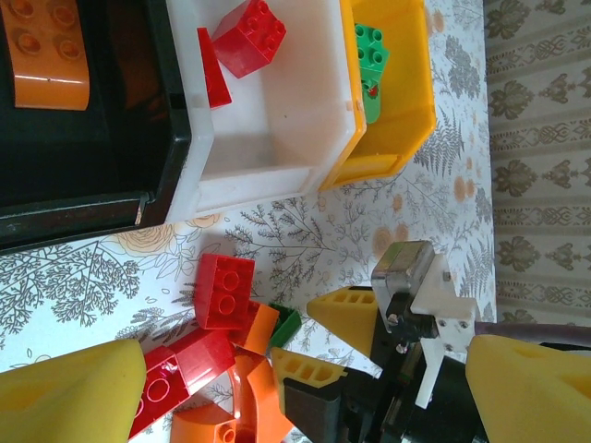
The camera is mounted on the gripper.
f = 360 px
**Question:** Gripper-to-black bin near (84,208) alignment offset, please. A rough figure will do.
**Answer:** The move is 10 cm to the left and 1 cm up.

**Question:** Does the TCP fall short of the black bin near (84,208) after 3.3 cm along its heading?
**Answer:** yes

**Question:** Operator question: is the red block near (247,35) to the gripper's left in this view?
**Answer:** yes

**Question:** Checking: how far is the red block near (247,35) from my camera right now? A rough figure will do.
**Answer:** I'd estimate 23 cm.

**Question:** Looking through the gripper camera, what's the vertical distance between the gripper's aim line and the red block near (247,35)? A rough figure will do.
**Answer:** 8 cm up in the tool frame.

